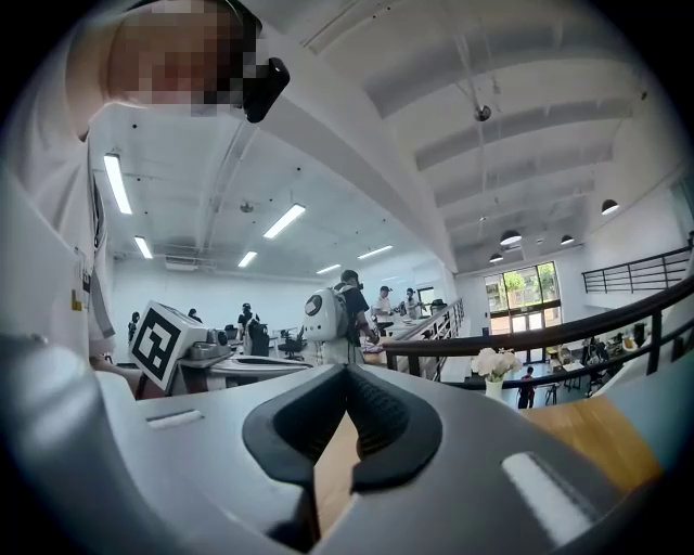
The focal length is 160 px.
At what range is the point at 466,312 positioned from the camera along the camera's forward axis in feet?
19.600

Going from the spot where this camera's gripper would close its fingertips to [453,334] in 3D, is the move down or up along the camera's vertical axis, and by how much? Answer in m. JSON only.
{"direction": "down", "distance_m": 1.024}

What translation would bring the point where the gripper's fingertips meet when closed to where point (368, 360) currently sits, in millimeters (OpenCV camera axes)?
(186, 640, 1283)

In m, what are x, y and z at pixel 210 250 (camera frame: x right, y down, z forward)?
(-4.411, -1.027, 4.377)

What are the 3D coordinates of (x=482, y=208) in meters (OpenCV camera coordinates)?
(3.873, -2.147, 3.768)

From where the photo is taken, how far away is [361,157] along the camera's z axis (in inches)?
36.17

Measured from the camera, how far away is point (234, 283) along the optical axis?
17.347 feet

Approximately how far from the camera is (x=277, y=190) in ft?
9.494

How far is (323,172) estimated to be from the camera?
8.767ft

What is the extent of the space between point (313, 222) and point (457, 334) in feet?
15.312

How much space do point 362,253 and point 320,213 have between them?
8.192ft

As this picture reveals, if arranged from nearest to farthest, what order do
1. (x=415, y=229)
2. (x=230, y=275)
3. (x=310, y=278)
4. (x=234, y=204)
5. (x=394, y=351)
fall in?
(x=394, y=351), (x=415, y=229), (x=234, y=204), (x=230, y=275), (x=310, y=278)

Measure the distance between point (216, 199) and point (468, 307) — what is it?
8.754m

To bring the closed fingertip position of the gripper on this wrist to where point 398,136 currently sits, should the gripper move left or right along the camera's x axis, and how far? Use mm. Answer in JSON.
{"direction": "right", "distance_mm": 803}

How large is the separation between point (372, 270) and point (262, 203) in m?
4.558

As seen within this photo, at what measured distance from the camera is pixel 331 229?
4866mm

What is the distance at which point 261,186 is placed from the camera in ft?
8.845

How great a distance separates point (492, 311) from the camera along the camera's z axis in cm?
535.0

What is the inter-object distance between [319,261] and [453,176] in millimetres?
5625

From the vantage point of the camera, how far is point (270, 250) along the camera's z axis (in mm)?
5707

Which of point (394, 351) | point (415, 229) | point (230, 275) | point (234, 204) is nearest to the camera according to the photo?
point (394, 351)

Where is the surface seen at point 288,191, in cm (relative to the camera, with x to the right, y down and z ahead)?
(-119.5, -185.6, 299.4)

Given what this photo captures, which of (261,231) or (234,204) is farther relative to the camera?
(261,231)

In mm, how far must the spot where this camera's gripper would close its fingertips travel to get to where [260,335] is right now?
2451

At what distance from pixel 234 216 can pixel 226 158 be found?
1984mm

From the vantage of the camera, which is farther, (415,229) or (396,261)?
(396,261)
